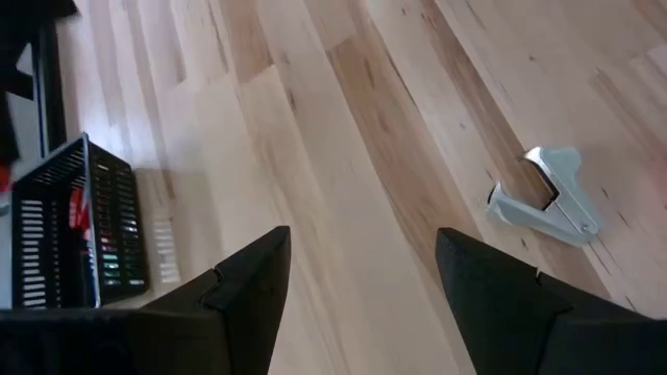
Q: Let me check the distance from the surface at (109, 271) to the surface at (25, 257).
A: Around 4 inches
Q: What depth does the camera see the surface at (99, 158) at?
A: Around 11 inches
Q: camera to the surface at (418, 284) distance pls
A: Around 8 inches
